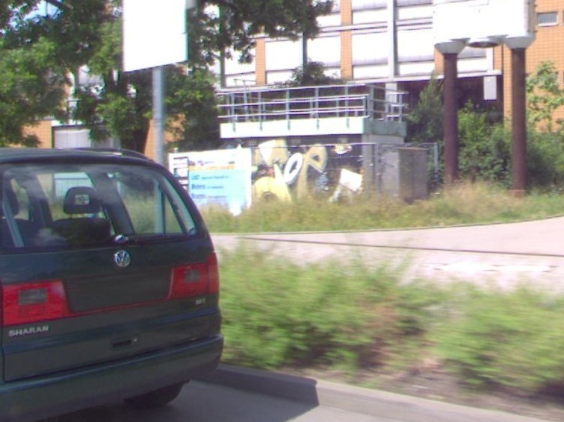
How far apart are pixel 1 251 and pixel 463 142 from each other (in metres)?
26.1

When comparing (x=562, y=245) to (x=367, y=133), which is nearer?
(x=562, y=245)

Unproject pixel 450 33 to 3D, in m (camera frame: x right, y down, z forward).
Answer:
(5.61, -5.78, 23.98)

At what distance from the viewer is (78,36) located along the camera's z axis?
2567 centimetres

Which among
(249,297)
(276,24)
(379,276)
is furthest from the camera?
(276,24)

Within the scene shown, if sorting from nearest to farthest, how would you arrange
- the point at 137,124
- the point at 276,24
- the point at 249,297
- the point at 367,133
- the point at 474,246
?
the point at 249,297 < the point at 474,246 < the point at 367,133 < the point at 137,124 < the point at 276,24

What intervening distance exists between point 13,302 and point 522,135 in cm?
2175

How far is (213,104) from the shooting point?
25.0 m

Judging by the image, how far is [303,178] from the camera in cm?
2055

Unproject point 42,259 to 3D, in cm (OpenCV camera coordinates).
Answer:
(-107, 21, 369)

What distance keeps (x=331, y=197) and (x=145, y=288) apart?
49.6 ft

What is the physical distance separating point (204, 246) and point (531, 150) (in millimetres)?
24550

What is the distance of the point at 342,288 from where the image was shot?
21.3ft

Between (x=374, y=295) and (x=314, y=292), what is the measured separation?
69 cm

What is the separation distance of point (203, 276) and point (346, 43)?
47.3 m

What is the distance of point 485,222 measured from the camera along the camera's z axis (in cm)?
1717

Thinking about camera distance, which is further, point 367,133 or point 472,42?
point 472,42

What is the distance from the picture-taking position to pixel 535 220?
1782 centimetres

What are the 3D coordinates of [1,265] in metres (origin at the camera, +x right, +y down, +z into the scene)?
(-1.24, 0.23, 3.70)

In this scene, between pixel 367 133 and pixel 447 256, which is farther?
pixel 367 133

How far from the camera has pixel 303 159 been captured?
67.5 feet

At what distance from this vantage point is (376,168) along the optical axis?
19819 millimetres

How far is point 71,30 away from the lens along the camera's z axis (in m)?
26.3
